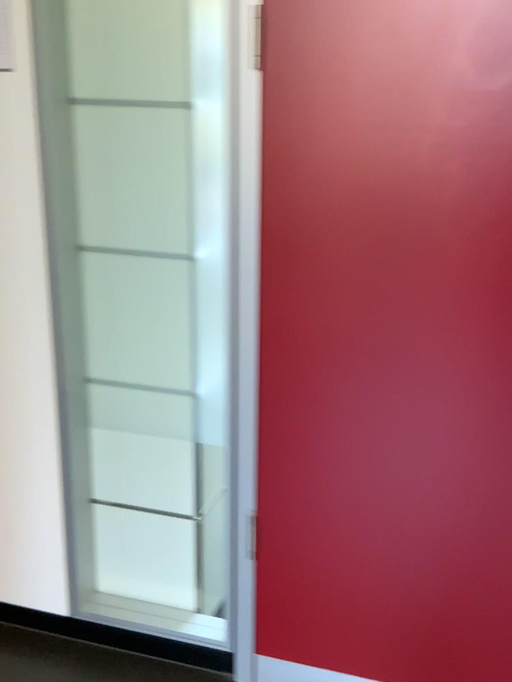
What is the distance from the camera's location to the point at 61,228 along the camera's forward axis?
2.05 meters

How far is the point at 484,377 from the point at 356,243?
0.39 metres

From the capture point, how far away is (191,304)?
6.64ft

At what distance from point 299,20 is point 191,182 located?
1.51 feet

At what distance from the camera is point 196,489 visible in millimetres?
2199

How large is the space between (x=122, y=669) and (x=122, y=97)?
145 cm

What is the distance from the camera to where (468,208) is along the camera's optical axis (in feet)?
5.32

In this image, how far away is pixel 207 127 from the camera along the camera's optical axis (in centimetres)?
183

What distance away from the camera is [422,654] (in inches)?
76.7

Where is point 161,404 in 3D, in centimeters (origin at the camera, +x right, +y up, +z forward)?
(-24, -16, 212)

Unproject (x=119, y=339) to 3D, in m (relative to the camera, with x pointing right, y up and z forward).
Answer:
(-0.35, 0.00, 2.09)

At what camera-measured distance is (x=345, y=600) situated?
1973 millimetres

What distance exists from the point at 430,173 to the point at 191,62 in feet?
1.99

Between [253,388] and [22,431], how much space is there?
666 millimetres

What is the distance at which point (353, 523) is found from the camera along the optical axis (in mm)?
1907

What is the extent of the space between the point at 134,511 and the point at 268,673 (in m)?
0.54

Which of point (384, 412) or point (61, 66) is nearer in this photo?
point (384, 412)

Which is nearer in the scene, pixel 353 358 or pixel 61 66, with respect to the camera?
pixel 353 358

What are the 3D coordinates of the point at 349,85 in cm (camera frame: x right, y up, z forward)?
(19, 51, 163)

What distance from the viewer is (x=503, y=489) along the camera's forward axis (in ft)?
5.77
